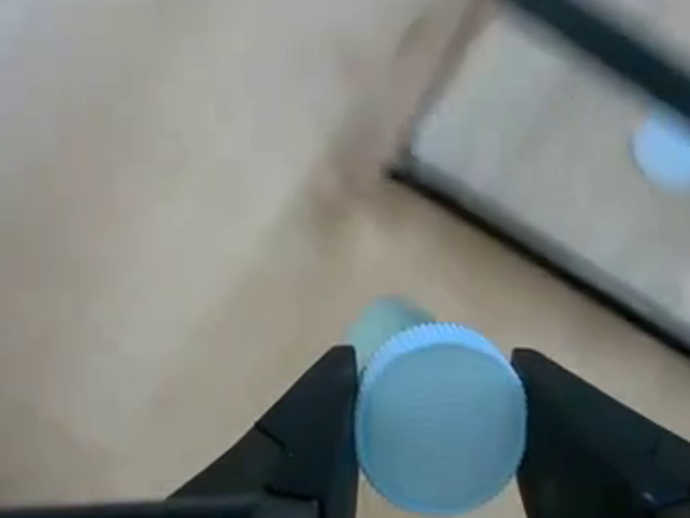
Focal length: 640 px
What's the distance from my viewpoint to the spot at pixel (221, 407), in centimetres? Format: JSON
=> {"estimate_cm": 28.1}
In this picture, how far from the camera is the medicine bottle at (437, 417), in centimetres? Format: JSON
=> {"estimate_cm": 9.0}
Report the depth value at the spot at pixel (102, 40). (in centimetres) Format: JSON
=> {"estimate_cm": 28.6}
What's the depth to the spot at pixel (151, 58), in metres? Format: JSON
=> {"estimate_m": 0.287}
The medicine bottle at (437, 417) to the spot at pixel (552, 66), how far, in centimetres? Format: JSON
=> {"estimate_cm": 20.4}
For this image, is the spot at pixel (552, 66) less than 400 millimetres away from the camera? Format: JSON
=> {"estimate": true}
